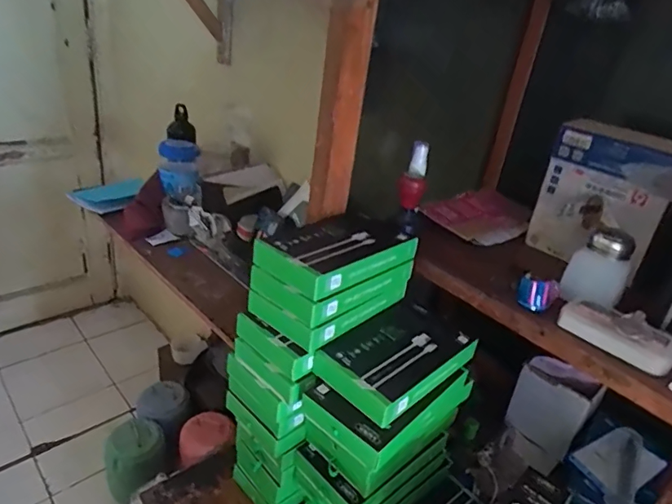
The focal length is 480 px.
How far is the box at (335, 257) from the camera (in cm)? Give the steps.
Edges: (252, 260), (418, 239)
True size ~ 17.5 cm
Apparent size = sqrt((418 - 252)**2 + (260 - 239)**2) = 167 px
Distance = focal length * true size / apparent size = 480 * 17.5 / 167 = 50.3 cm
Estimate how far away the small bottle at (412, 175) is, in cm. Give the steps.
Edges: (416, 140), (410, 210)
True size ~ 8.6 cm
Apparent size = sqrt((416 - 410)**2 + (210 - 140)**2) = 70 px
Distance = focal length * true size / apparent size = 480 * 8.6 / 70 = 59.0 cm
